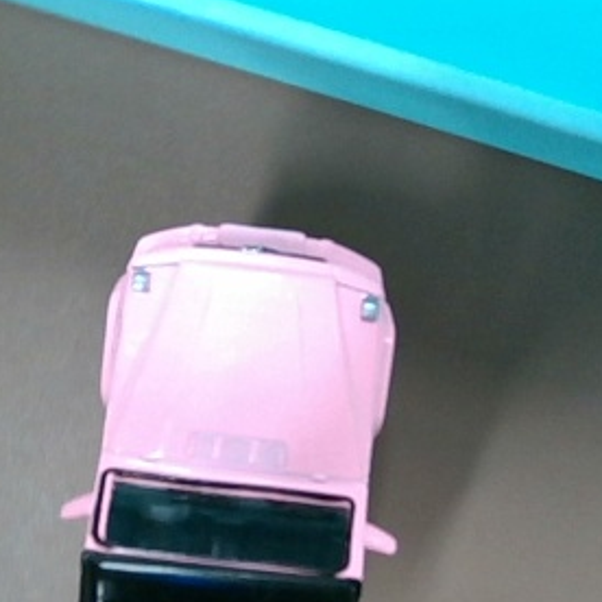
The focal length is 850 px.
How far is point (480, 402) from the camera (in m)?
0.229
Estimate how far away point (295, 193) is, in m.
0.222
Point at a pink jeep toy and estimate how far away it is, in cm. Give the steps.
Position in the image: (251, 334)
Opposite edges: (224, 563), (259, 229)
Size in the image = √((259 - 224)² + (563 - 229)²) = 336 px
Real size ≈ 5.4 cm
Depth = focal length · real size / size in the image = 850 · 5.4 / 336 = 13.7 cm
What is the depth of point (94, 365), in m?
0.232
